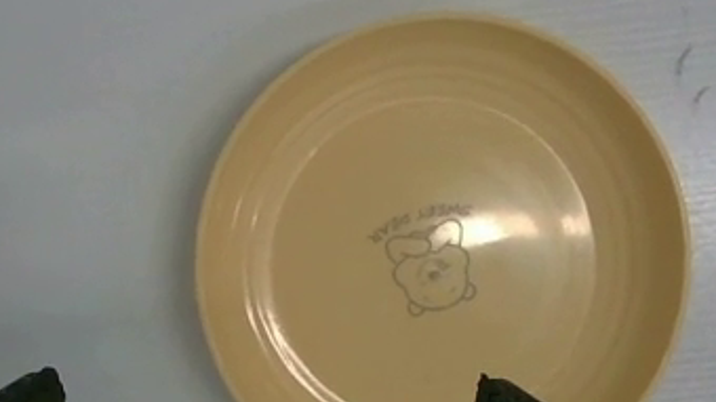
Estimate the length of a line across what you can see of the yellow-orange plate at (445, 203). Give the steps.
Physical size: about 19.6 cm
Edges: (220, 365), (657, 143)
Apparent size = sqrt((657 - 220)^2 + (365 - 143)^2) = 490 px
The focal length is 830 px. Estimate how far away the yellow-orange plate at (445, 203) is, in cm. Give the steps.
Depth = focal length * physical size / apparent size = 830 * 19.6 / 490 = 33.2 cm
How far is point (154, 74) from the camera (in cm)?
34.0
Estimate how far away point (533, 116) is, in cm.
34.1
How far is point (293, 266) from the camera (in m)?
0.34
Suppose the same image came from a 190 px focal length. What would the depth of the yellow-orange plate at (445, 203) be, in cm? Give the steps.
Depth = focal length * physical size / apparent size = 190 * 19.6 / 490 = 7.6 cm
